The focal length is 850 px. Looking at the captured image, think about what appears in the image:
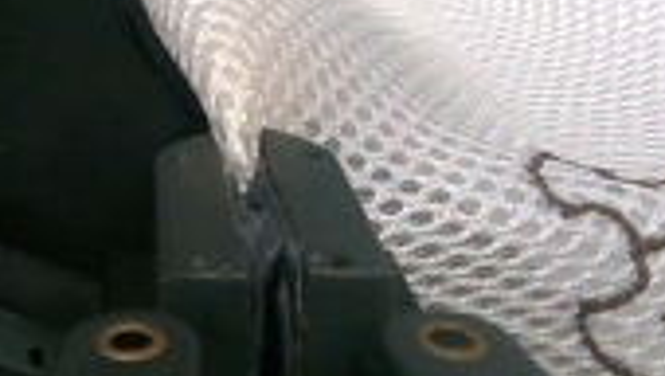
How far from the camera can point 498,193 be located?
0.584ft

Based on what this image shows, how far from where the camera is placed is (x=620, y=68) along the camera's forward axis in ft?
0.835

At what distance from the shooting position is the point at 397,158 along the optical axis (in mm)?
161

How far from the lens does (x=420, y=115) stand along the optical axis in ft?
0.566

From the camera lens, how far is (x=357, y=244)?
0.275 ft

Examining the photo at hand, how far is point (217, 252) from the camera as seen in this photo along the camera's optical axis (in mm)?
82

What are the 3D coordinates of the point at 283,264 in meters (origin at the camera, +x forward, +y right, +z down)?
(0.086, -0.005, 0.008)

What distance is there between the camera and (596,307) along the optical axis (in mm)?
185

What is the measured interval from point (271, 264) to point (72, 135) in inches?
2.17

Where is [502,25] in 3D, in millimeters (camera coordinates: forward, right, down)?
(265, 49, -49)

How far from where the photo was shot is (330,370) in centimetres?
8.0

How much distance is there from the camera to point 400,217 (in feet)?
0.514

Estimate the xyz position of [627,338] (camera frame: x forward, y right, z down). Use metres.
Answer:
(0.187, 0.058, 0.030)
